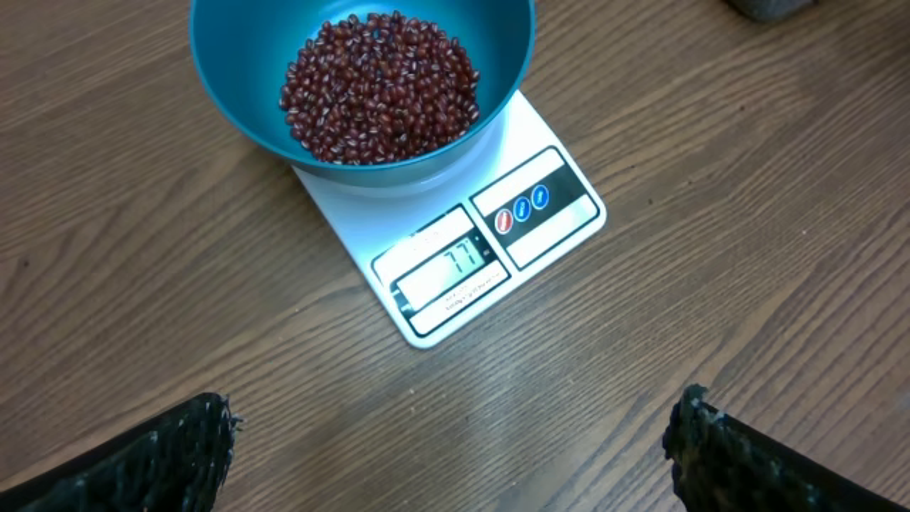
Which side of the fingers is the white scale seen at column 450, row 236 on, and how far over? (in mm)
left: 4

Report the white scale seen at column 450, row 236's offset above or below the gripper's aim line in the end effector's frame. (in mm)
down: 41

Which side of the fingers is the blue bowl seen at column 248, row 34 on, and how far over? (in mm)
left: 115

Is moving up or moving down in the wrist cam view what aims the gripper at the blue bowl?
up

